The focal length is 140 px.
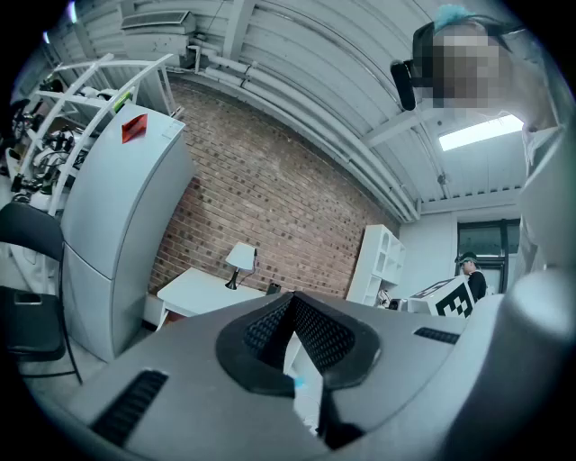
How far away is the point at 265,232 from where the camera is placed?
4.178ft

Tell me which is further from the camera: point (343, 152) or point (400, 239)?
point (400, 239)

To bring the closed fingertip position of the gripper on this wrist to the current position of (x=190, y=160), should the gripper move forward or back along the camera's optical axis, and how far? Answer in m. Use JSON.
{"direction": "forward", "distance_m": 0.663}

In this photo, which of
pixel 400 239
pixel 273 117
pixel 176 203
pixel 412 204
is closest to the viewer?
pixel 176 203

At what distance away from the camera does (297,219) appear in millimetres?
1426

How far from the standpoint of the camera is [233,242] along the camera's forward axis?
1.142m

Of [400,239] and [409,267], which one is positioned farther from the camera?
[400,239]

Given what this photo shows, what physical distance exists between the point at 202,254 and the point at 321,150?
1810mm

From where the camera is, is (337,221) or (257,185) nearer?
(257,185)

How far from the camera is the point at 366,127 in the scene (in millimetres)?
1399

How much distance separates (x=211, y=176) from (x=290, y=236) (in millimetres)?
941

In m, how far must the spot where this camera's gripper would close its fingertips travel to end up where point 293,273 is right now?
1.335

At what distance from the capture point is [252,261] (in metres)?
1.017

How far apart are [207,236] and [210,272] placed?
12.24 inches

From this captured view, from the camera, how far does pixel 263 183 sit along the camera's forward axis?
1.282m

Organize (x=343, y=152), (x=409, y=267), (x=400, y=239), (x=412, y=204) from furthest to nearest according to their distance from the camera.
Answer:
(x=400, y=239) > (x=412, y=204) > (x=409, y=267) > (x=343, y=152)

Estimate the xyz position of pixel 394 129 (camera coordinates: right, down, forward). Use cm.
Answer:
(113.6, -107.9, 106.3)

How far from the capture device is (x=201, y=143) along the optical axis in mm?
1028

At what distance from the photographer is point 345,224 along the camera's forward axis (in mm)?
1738

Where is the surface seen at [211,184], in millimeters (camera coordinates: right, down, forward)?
(-698, -391, 1075)

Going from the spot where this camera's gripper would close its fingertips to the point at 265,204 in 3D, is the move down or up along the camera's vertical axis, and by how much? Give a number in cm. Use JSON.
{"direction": "up", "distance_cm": 28.0}

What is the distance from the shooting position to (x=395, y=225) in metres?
2.451

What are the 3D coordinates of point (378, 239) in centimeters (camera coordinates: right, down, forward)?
(115.5, 15.3, 159.7)

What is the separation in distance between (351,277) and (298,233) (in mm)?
1056

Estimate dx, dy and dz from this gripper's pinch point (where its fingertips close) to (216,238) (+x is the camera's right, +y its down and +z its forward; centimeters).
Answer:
(-63.9, 3.1, 97.3)

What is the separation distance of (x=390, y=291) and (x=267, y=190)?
2.514 metres

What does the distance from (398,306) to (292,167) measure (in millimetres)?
1513
